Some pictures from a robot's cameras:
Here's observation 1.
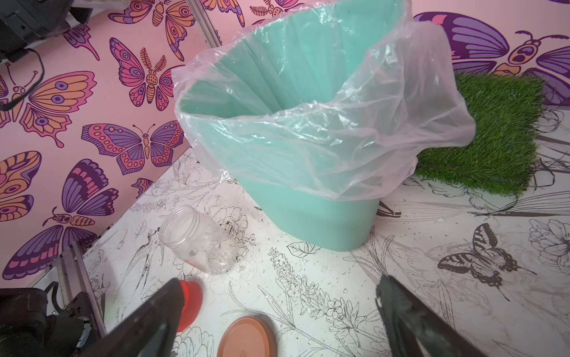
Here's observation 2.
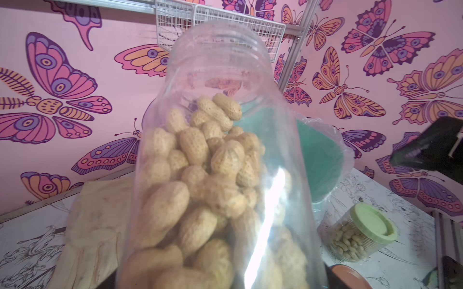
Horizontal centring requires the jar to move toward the left.
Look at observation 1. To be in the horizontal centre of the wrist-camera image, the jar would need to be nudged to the right.
